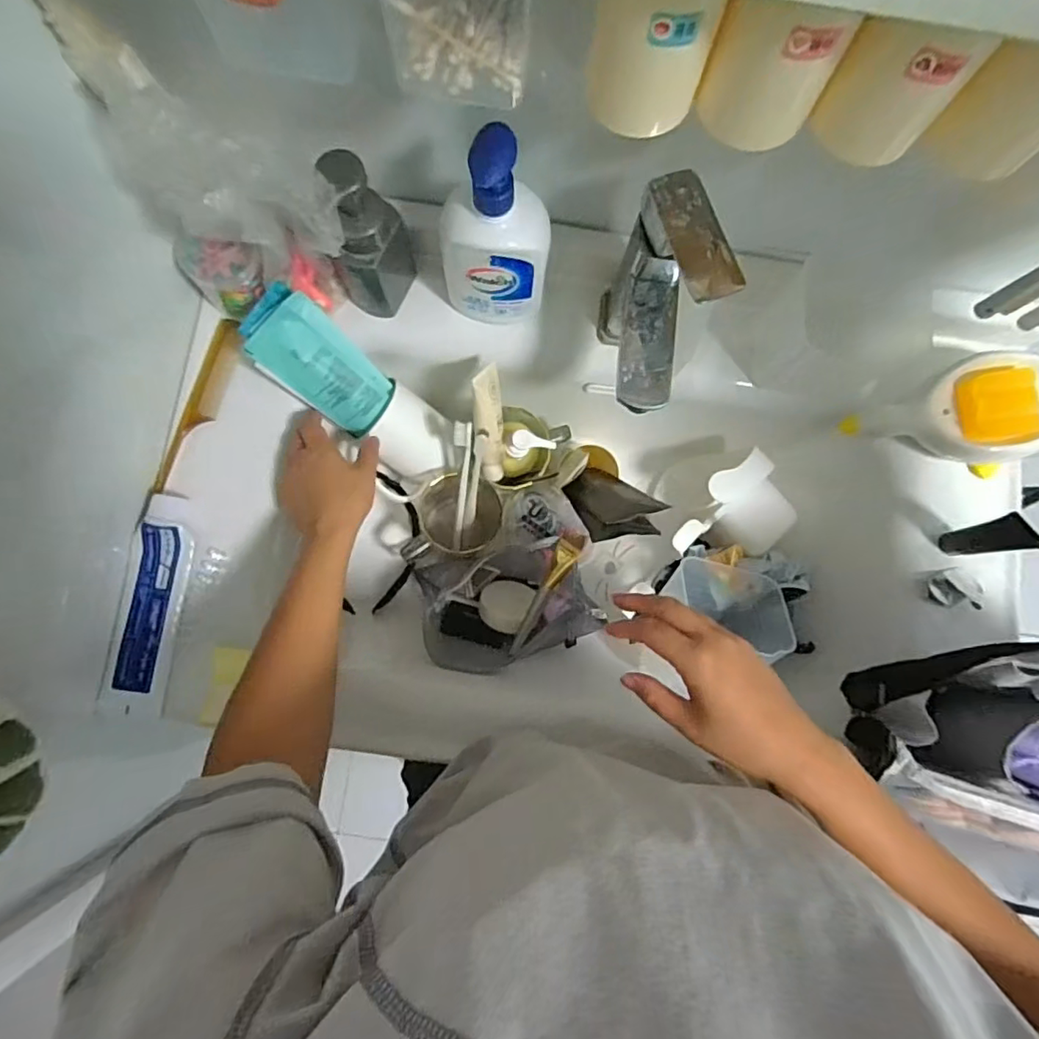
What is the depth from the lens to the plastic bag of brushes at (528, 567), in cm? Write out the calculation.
Opposite edges: (424, 644), (589, 597)
Physical size parallel to the image plane: about 18.0 cm
Size in the image = sqrt((589 - 424)^2 + (644 - 597)^2) = 172 px
Focal length: about 570 px
Depth = focal length * physical size / size in the image = 570 * 18.0 / 172 = 59.7 cm
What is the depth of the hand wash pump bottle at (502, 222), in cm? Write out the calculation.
Opposite edges: (496, 121), (495, 324)
Physical size parallel to the image plane: about 16.2 cm
Size in the image = sqrt((496 - 495)^2 + (324 - 121)^2) = 203 px
Depth = focal length * physical size / size in the image = 570 * 16.2 / 203 = 45.5 cm
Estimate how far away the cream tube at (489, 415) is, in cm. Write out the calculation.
Opposite edges: (489, 362), (491, 481)
Physical size parallel to the image plane: about 11.5 cm
Size in the image = sqrt((491 - 489)^2 + (481 - 362)^2) = 119 px
Depth = focal length * physical size / size in the image = 570 * 11.5 / 119 = 55.1 cm
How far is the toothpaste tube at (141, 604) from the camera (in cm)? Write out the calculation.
Opposite edges: (174, 495), (127, 715)
Physical size parallel to the image plane: about 19.4 cm
Size in the image = sqrt((174 - 127)^2 + (715 - 495)^2) = 225 px
Depth = focal length * physical size / size in the image = 570 * 19.4 / 225 = 49.1 cm
